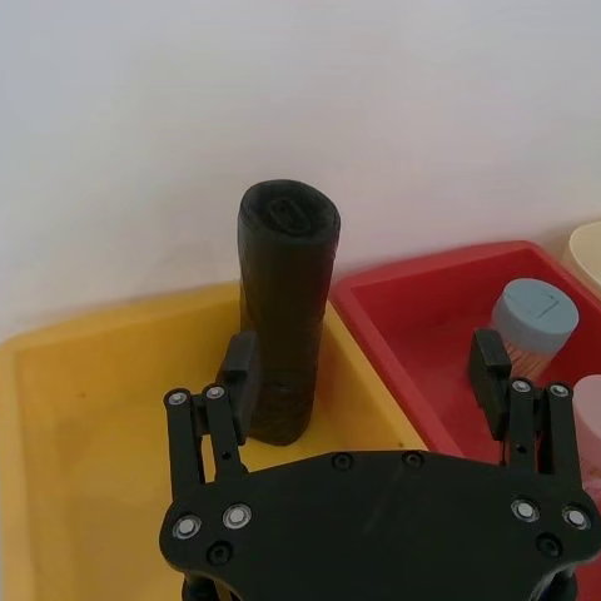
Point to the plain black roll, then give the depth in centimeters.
(284, 313), 22.9cm
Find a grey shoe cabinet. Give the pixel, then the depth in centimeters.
Grey shoe cabinet not found
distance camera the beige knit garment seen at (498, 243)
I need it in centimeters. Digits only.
Beige knit garment not visible
